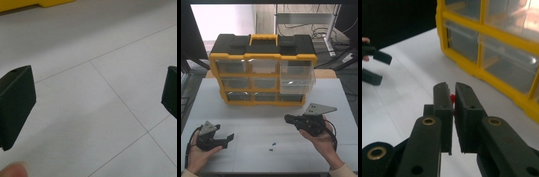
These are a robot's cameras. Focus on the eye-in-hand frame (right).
The camera is separated from the point at (x=397, y=71) by 41.0 centimeters.
Out of the point at (x=444, y=30) and the point at (x=380, y=136), closest to the camera is the point at (x=380, y=136).
The range from the camera to the point at (x=394, y=46) is 51.3 centimeters.
From the viewpoint of this photo, the point at (x=422, y=79) is 38.2 centimeters away.
